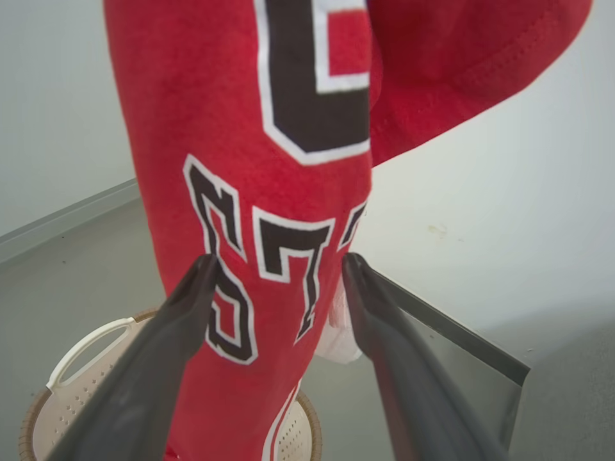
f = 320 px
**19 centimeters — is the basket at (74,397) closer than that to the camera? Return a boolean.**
False

